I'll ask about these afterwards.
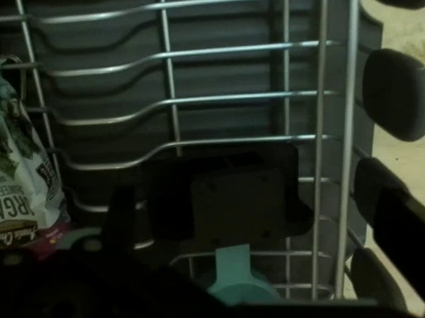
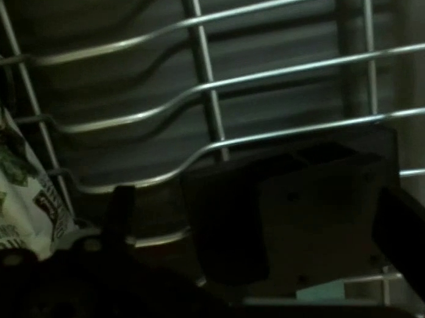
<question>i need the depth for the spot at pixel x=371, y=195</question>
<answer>7.2 inches or so.</answer>
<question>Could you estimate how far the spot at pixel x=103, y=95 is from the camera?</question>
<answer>Maybe 9.2 inches.</answer>
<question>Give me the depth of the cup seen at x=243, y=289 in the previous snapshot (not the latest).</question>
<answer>That's 11.0 inches.</answer>
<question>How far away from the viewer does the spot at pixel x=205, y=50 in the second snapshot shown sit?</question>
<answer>8.7 inches from the camera.</answer>
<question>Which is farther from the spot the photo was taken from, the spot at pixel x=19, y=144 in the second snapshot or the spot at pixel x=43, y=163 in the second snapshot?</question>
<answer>The spot at pixel x=43, y=163 in the second snapshot is further.</answer>
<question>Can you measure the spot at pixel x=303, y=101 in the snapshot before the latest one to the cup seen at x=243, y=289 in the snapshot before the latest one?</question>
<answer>Estimated: 5.0 inches.</answer>
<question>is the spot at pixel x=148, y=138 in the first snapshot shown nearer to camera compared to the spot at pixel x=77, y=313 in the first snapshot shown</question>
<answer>no</answer>
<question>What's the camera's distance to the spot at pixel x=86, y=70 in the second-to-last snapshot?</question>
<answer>Around 11.7 inches.</answer>
